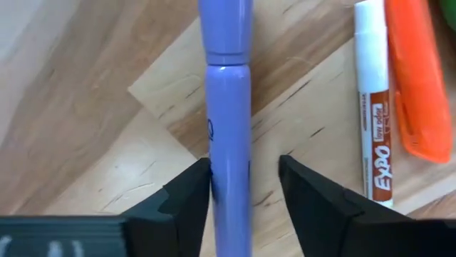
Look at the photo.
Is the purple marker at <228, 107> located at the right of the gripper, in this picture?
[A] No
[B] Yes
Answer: A
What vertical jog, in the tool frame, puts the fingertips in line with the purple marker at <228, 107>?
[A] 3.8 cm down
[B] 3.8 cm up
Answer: B
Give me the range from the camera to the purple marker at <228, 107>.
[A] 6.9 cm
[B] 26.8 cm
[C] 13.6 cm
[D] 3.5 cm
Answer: A
